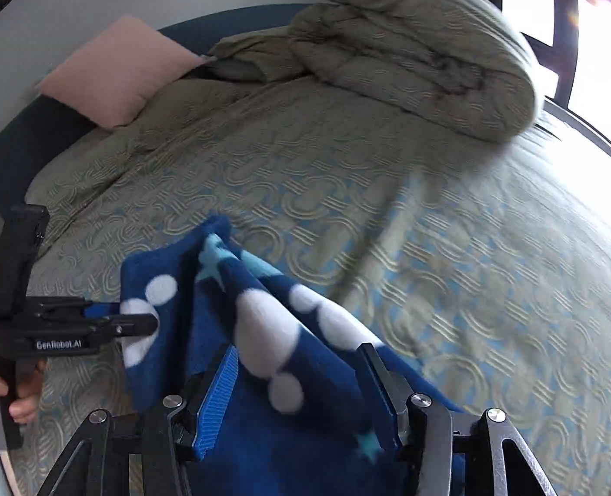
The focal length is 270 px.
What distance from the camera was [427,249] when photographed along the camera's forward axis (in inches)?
10.27

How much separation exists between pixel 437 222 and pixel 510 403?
208 mm

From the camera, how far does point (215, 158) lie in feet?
1.358

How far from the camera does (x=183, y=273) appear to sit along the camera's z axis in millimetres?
223

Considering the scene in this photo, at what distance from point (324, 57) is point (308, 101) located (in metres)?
0.203

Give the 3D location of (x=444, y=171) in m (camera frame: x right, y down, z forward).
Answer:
(0.202, -0.118, 0.346)

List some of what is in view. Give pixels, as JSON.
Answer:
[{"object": "rolled duvet", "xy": [417, 53]}, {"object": "pink pillow", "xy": [121, 71]}]

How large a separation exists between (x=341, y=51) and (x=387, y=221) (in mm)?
571

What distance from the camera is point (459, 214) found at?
289mm

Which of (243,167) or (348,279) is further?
(243,167)

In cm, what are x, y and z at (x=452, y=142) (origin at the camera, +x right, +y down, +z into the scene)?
(25.9, -19.6, 40.4)

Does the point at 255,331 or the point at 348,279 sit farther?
the point at 348,279

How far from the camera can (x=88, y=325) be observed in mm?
123

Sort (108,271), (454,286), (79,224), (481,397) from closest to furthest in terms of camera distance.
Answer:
(481,397) → (454,286) → (108,271) → (79,224)

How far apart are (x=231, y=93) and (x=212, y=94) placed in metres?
0.047

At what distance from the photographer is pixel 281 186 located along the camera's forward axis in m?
0.343

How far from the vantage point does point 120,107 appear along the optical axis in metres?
0.517

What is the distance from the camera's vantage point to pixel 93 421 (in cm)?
5.2
